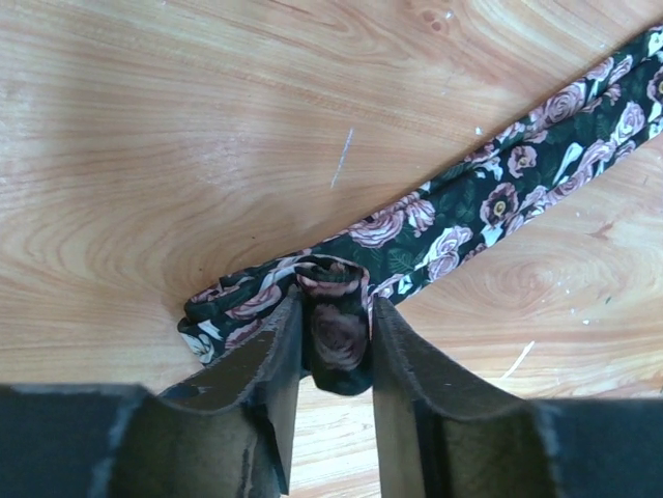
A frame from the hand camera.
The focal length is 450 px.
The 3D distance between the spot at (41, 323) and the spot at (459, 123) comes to 7in.
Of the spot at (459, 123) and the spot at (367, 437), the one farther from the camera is the spot at (367, 437).
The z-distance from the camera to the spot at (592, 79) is 9in.
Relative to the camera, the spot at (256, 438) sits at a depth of 3in.
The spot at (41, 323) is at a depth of 5in.
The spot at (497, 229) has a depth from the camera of 8in.
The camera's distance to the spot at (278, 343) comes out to 4in.
